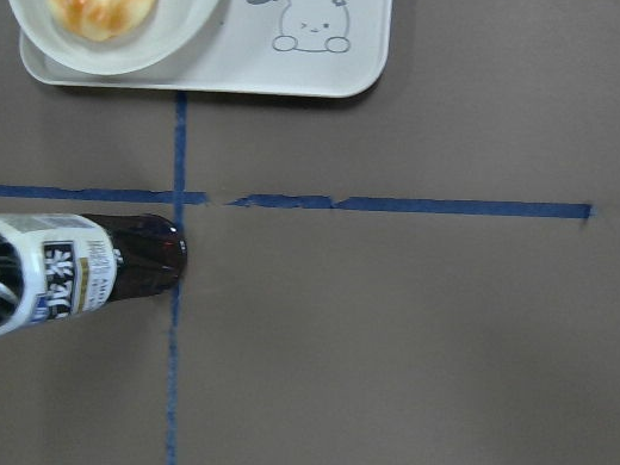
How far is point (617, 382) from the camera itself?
0.378 m

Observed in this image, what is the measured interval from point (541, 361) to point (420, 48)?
0.788 ft

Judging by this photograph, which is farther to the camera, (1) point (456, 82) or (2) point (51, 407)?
(2) point (51, 407)

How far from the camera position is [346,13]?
40.9cm

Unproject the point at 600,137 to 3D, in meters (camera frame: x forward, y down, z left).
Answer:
(0.374, -0.065, -0.198)

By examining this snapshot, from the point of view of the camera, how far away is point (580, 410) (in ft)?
1.261

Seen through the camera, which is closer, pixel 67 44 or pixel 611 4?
pixel 611 4

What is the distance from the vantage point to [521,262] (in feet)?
1.276

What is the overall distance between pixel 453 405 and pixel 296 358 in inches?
4.76

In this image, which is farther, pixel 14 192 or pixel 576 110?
pixel 14 192

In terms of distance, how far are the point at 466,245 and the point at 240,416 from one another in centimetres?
22.1

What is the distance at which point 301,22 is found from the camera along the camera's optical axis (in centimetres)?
41.7

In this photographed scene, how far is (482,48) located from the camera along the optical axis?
0.389 meters

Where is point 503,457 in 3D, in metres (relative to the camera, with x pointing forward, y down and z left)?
(0.397, 0.160, -0.138)

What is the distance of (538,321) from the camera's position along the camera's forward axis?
388 millimetres

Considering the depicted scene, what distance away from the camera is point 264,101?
16.81 inches

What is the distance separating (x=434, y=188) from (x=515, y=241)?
6.7cm

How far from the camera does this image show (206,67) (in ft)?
1.423

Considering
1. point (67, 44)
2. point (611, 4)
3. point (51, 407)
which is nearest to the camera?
point (611, 4)

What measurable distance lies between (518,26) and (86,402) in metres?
0.451

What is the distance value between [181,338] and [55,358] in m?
0.119

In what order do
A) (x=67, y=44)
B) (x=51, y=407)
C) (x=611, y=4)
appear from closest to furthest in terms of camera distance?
(x=611, y=4), (x=67, y=44), (x=51, y=407)

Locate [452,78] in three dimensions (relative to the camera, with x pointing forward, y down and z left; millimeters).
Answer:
(395, -112, -103)
